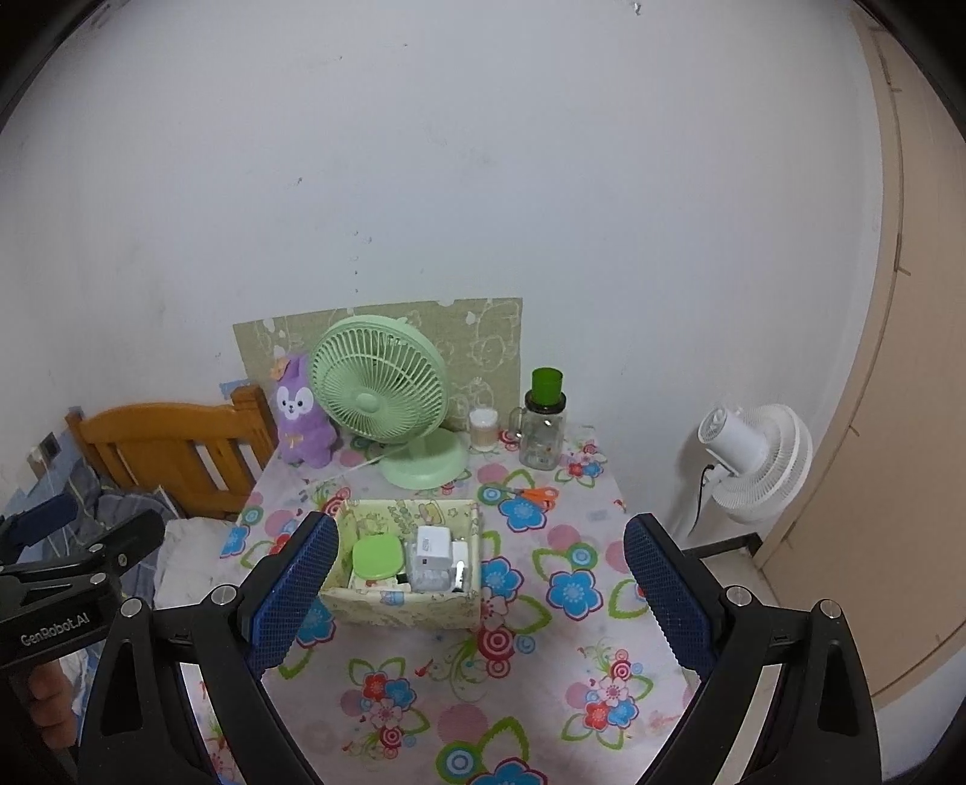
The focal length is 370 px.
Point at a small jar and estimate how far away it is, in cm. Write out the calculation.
Position in the image: (484, 421)
Edges: (483, 407), (483, 451)
Span in the image = 451 - 407 = 44 px
Physical span ~ 8.8 cm
Depth = focal length * physical span / span in the image = 370 * 8.8 / 44 = 74.0 cm
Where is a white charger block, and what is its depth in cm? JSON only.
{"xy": [434, 541], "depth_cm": 47.7}
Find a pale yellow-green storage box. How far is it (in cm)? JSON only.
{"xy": [360, 516], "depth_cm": 51.2}
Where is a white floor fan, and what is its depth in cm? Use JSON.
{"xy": [759, 448], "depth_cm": 63.8}
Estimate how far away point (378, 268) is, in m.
0.61
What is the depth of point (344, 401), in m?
0.51
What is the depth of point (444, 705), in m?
0.34
